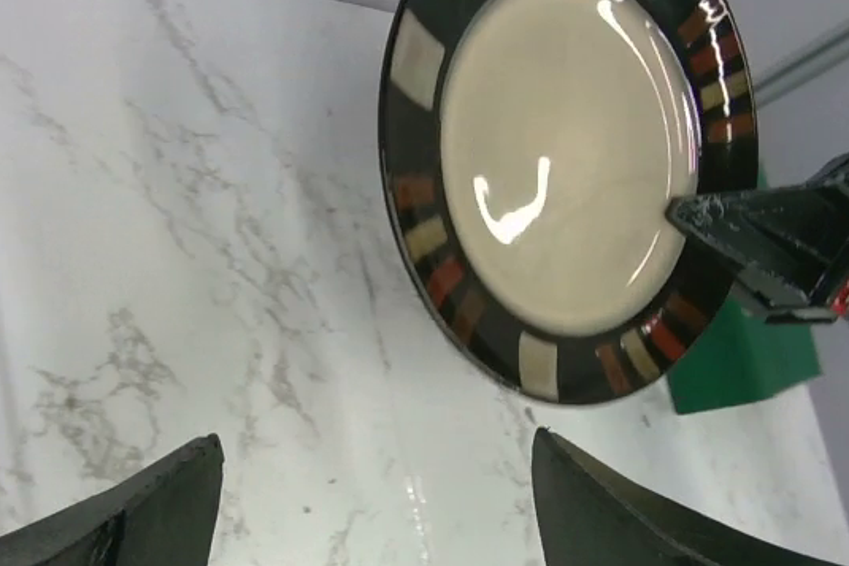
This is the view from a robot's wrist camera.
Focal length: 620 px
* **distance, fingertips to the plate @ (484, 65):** 8 in
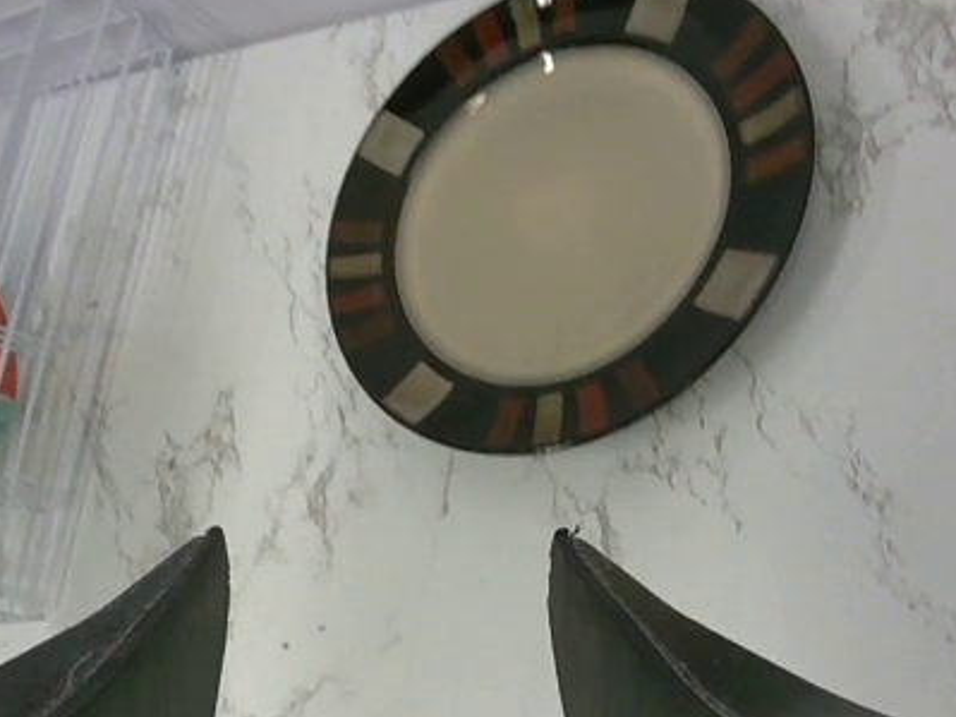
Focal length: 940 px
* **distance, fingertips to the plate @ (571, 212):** 12 in
